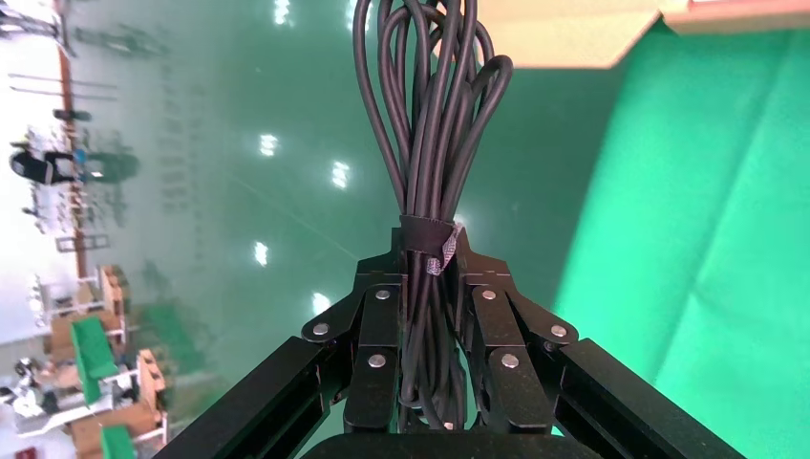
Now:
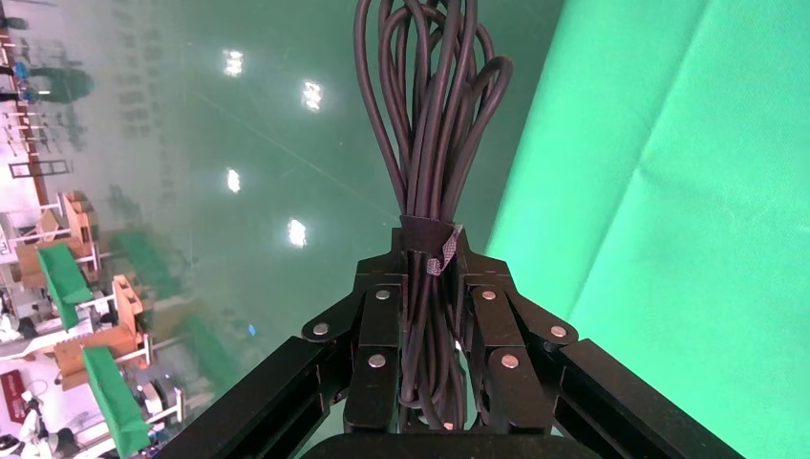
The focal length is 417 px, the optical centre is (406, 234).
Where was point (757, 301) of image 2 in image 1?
out of view
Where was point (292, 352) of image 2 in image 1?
on the gripper
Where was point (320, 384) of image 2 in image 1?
on the gripper
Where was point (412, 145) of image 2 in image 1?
on the gripper
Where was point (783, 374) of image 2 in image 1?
out of view
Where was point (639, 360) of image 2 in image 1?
out of view
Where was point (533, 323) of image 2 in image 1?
on the gripper
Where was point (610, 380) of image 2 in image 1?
on the gripper
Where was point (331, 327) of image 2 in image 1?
on the gripper
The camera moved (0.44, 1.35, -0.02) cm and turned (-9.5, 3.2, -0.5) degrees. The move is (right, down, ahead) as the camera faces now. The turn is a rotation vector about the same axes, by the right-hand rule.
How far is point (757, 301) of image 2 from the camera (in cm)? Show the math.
Same point in image 1: out of view, so can't triangulate
Depth ≈ 33.8 cm
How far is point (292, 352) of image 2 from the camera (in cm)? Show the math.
Same point in image 1: it moves with the camera, so can't triangulate
Depth ≈ 9.9 cm
